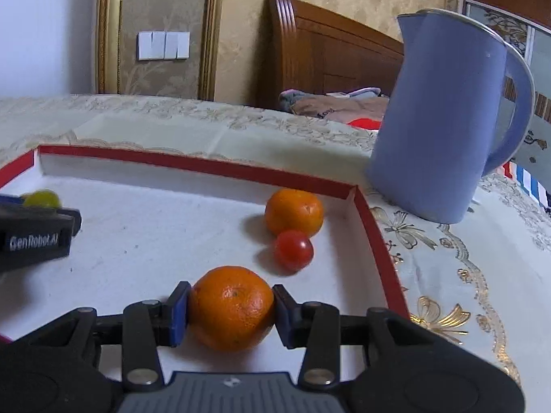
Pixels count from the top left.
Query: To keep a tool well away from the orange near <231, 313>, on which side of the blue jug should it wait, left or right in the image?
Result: right
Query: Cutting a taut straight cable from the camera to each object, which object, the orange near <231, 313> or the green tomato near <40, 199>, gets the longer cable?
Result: the green tomato
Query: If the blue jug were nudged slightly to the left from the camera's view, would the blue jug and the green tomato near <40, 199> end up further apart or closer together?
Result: closer together
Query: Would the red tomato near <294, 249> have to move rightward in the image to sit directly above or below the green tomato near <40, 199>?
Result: no
